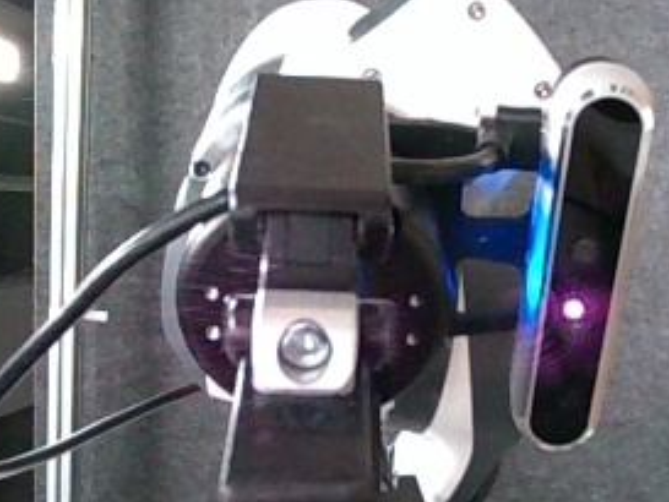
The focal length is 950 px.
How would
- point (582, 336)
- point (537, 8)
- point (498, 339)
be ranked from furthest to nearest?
point (537, 8)
point (498, 339)
point (582, 336)

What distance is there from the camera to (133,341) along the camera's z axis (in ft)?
4.955

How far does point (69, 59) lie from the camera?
1.465 m

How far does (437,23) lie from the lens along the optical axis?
27.3cm

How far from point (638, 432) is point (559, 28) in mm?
609

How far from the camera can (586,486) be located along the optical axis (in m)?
1.402

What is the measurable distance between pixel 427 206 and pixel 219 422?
50.26 inches

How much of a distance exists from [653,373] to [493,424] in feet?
3.591

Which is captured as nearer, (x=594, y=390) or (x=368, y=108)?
(x=368, y=108)

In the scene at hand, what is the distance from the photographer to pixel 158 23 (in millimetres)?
1512

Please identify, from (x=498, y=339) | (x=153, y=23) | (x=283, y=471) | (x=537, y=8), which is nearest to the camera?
(x=283, y=471)

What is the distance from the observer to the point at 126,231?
1.532 metres

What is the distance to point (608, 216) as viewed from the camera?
0.240 metres

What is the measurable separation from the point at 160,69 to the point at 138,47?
4.9cm

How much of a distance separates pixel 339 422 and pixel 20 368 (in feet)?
0.581

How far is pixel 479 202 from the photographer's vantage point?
0.892 feet

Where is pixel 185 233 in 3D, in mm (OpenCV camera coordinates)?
(-37, -4, 243)

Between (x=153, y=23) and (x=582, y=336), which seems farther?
(x=153, y=23)

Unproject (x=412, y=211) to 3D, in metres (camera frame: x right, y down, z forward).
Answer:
(0.019, -0.009, 0.227)

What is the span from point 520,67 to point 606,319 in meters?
0.075

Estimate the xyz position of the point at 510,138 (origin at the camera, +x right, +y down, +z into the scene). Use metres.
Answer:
(0.045, -0.028, 0.240)

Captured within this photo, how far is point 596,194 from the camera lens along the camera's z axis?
238 millimetres

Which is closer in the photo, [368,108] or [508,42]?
[368,108]
